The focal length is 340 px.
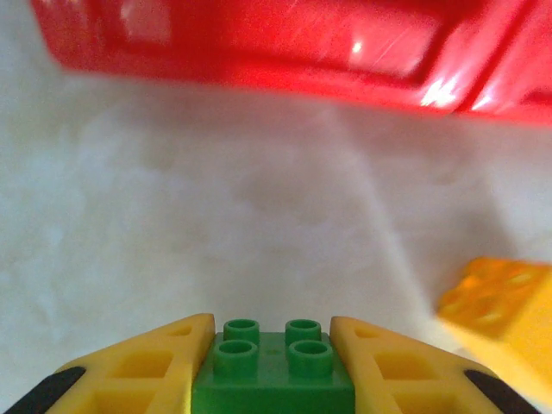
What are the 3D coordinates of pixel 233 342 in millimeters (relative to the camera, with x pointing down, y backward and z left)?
(31, -78, 9)

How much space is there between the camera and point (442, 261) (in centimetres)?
13.2

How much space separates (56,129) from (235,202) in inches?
2.66

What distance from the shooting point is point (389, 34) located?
91 mm

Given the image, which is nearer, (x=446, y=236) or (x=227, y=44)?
(x=227, y=44)

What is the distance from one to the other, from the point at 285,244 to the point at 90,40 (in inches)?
3.37

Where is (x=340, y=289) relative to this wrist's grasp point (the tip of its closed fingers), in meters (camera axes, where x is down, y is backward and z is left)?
(-0.005, -0.032, -0.025)

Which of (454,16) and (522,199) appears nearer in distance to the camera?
(454,16)

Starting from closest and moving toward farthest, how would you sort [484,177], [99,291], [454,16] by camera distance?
[454,16], [99,291], [484,177]

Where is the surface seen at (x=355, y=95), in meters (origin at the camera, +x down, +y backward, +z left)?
(-0.035, -0.102, -0.026)

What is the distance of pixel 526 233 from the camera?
13.7 cm

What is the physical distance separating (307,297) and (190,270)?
44 mm

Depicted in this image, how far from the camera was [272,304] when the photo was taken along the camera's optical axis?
123mm

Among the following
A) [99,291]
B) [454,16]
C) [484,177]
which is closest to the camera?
[454,16]

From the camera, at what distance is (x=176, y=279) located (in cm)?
11.9

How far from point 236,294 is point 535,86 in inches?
4.53

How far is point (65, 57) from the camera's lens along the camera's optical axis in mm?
90

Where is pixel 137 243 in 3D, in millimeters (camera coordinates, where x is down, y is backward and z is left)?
(12, -119, 47)

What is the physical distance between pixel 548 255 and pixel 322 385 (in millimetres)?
128

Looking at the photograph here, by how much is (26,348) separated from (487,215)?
6.94 inches

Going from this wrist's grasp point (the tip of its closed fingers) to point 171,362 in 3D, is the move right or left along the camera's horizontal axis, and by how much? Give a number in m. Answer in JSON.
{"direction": "left", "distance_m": 0.020}

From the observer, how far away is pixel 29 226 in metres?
0.115

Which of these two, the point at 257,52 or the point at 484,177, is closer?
the point at 257,52

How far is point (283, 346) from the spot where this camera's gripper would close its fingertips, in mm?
11

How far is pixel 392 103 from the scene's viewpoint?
104mm

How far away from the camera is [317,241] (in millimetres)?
126

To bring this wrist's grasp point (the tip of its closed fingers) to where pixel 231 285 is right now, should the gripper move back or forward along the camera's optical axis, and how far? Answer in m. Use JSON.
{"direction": "forward", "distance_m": 0.028}
